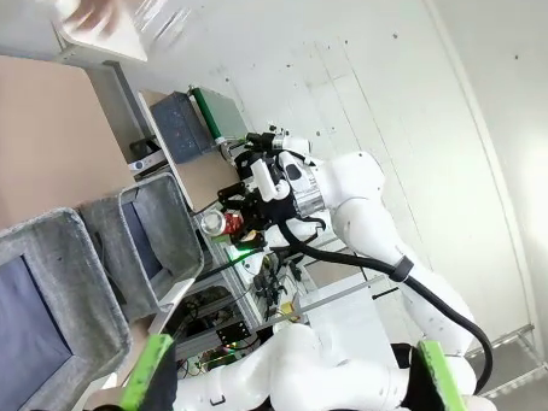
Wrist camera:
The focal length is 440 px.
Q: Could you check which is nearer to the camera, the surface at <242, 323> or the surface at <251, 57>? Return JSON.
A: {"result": "surface at <242, 323>"}
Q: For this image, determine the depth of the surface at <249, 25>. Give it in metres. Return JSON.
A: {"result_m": 2.85}
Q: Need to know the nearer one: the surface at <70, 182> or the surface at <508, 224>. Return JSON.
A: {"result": "surface at <70, 182>"}
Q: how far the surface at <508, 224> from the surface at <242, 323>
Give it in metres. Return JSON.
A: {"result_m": 2.37}
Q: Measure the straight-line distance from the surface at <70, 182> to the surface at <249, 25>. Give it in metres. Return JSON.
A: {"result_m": 2.44}
